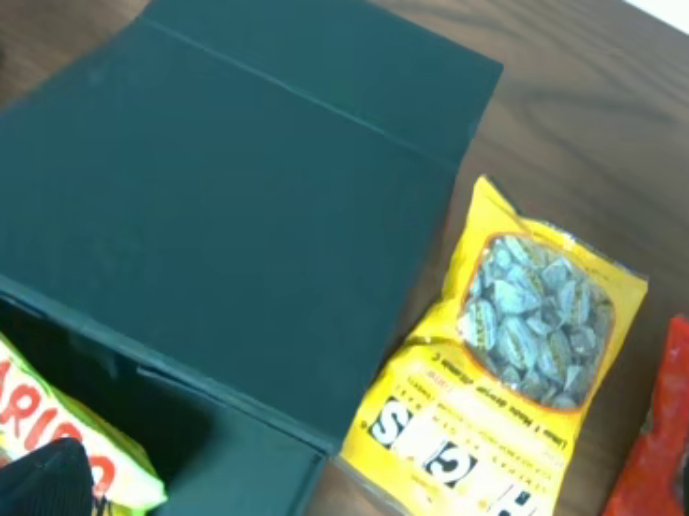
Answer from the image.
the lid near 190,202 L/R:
Left.
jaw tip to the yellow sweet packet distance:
19.2 cm.
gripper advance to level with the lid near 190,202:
18.4 cm.
